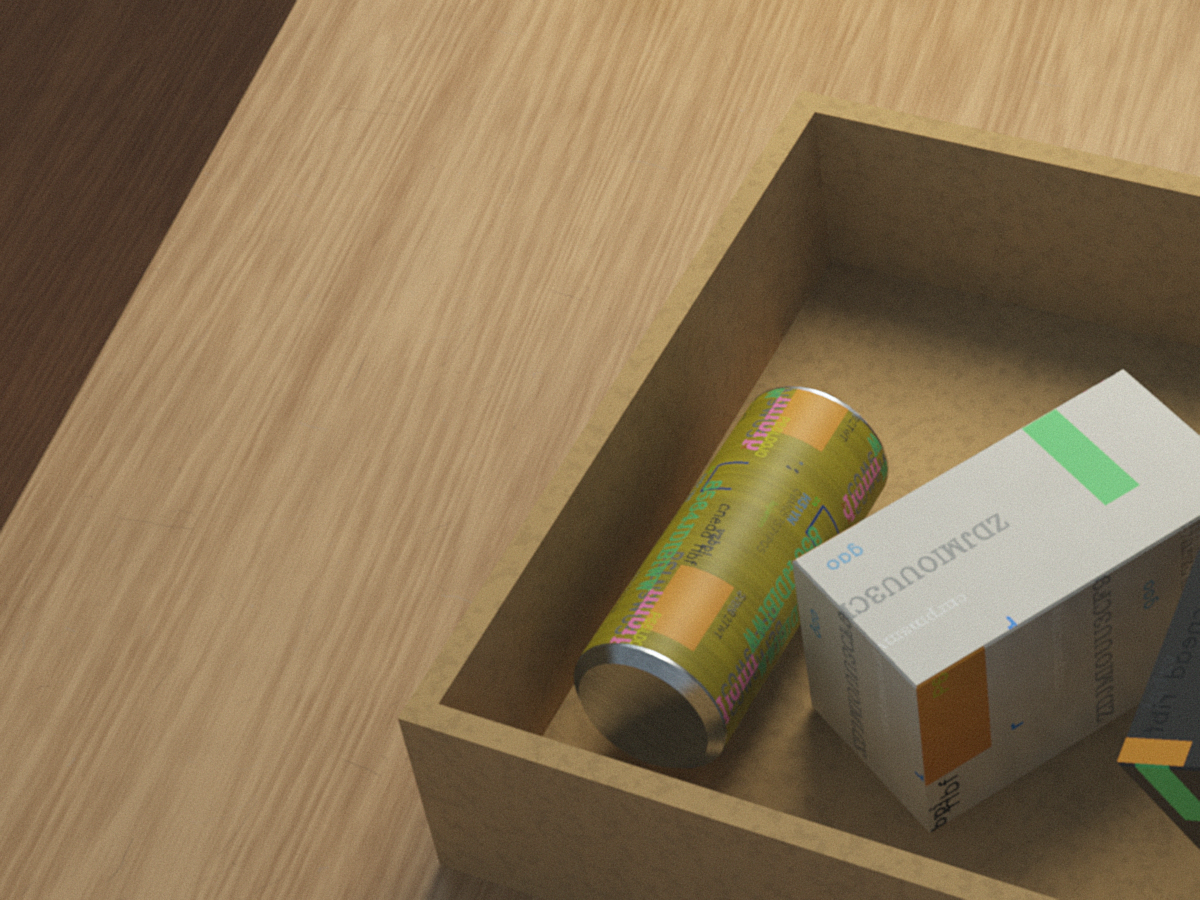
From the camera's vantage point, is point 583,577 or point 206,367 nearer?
point 583,577

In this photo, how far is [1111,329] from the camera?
1.118 m

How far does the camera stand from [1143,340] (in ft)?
3.648

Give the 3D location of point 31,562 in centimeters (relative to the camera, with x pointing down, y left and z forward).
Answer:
(4.0, 20.1, 111.4)

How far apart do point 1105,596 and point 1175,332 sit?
18.1 centimetres

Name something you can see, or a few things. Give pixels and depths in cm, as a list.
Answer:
- can [728, 579]: 98.7 cm

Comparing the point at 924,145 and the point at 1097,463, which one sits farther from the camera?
the point at 924,145

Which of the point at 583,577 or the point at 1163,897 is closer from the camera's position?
the point at 1163,897

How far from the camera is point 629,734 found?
3.254 ft

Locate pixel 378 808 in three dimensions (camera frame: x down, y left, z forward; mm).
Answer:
(116, 72, 1019)

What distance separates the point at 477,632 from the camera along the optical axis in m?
0.965

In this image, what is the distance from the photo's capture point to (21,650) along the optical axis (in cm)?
108.7

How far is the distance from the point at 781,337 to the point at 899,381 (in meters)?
0.048

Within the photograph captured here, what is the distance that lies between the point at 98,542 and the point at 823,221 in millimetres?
284

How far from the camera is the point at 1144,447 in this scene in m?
0.980

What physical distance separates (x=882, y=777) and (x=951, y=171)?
229 millimetres

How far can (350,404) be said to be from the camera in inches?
45.17

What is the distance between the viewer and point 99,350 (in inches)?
83.58
